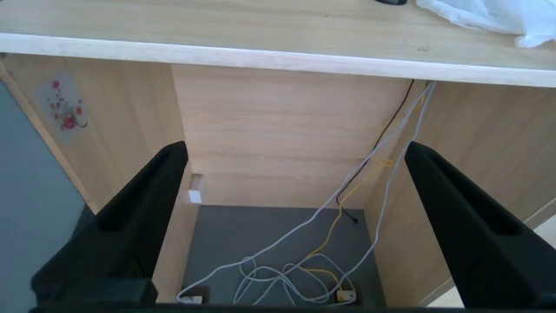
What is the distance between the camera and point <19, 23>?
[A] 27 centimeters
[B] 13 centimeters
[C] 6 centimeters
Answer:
A
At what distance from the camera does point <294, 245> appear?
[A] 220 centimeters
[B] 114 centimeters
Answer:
B
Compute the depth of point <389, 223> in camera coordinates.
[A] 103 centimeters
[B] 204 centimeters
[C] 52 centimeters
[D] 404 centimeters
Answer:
A
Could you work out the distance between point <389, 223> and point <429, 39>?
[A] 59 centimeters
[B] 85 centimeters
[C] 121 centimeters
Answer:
B
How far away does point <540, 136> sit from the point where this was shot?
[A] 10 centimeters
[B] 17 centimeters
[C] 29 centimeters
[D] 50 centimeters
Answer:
D
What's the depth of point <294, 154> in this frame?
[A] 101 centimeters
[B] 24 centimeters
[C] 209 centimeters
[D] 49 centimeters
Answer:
A
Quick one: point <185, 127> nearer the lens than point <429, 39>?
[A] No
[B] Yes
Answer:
A
